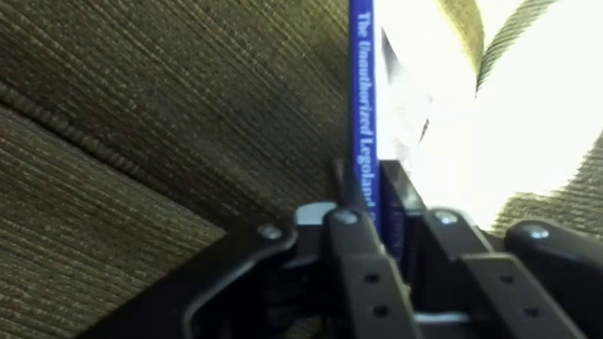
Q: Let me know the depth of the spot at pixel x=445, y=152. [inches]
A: 13.2 inches.
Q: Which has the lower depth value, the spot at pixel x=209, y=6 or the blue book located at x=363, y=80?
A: The blue book located at x=363, y=80.
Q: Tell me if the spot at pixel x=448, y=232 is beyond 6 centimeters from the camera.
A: Yes.
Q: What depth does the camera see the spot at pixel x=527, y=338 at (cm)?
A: 8.4 centimeters.
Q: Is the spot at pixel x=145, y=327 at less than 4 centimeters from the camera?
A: No.
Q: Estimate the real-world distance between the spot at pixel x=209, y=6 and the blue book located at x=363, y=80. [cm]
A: 9.0 centimeters.
